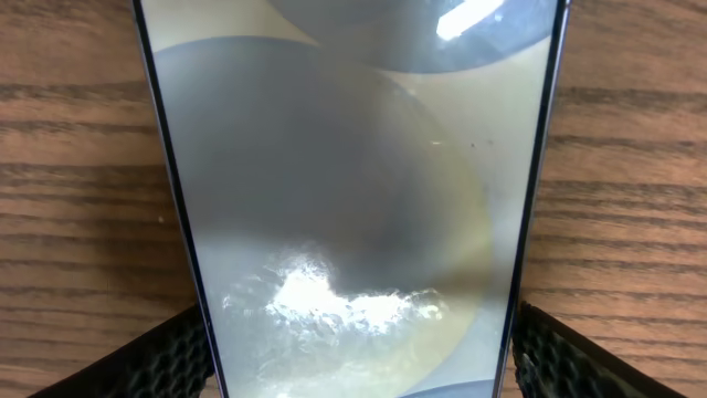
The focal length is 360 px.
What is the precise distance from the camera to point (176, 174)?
7.6cm

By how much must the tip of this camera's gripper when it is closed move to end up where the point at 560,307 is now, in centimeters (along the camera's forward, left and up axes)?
(0.3, -5.8, 0.4)

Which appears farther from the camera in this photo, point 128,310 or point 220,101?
point 128,310

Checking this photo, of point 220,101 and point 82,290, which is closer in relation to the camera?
point 220,101

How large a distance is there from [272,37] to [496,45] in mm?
42

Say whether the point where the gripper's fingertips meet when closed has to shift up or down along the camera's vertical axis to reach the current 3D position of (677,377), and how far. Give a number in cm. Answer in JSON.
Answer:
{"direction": "down", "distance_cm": 2.1}

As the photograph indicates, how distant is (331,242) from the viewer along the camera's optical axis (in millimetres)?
80

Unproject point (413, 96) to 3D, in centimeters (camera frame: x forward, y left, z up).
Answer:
(7.0, -1.1, 2.0)

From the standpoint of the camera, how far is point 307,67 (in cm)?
6.8

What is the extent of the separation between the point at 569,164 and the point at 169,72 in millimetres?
88

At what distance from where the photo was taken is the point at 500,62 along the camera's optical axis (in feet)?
0.223

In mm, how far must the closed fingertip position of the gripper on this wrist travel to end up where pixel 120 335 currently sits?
63

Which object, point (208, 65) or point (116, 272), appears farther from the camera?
point (116, 272)

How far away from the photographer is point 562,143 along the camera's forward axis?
0.081 meters

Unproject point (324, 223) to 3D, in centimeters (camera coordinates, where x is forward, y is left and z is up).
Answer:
(7.8, 0.7, -0.5)

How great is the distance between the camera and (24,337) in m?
0.097

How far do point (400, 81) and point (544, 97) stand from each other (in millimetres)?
29

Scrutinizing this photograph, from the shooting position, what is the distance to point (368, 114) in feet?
0.232

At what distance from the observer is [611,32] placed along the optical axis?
0.072 meters

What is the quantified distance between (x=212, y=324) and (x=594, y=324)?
0.341ft

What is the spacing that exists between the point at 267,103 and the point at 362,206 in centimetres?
2.8

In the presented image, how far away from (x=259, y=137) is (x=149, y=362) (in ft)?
0.161

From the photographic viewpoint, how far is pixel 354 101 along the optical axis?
0.070 m

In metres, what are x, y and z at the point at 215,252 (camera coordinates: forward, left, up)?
(0.081, 0.031, -0.012)

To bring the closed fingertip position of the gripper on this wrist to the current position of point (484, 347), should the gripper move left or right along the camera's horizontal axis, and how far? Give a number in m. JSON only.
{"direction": "right", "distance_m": 0.034}
